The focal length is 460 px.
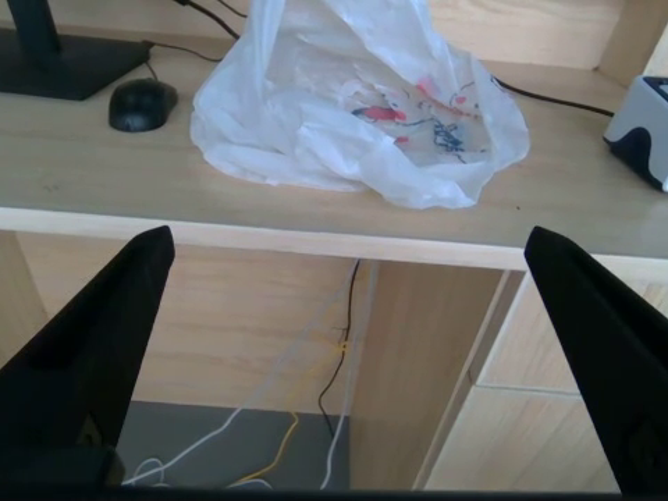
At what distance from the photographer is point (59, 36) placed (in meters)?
0.569

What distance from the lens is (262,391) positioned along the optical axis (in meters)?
1.122

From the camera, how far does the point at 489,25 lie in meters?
0.686

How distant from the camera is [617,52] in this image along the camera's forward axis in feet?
2.169

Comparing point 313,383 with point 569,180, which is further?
point 313,383

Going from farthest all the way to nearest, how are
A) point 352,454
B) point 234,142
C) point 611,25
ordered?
point 352,454 → point 611,25 → point 234,142

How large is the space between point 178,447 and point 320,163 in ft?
3.320

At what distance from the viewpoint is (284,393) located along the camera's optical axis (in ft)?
3.669

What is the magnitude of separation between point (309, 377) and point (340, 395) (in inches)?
3.85

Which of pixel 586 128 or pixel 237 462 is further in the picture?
pixel 237 462

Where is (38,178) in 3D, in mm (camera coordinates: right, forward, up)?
(-217, 322, 52)

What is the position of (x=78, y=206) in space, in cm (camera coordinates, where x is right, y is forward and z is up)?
(-17.2, 29.8, 3.0)

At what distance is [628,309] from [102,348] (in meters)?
0.105

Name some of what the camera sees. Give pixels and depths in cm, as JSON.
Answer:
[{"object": "bag", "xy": [361, 96], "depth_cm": 50.3}]

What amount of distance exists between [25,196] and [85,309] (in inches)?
10.75

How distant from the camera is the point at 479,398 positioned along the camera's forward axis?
40.8cm

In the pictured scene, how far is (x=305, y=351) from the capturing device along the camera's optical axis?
1029 mm

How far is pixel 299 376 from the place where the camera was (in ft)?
3.544
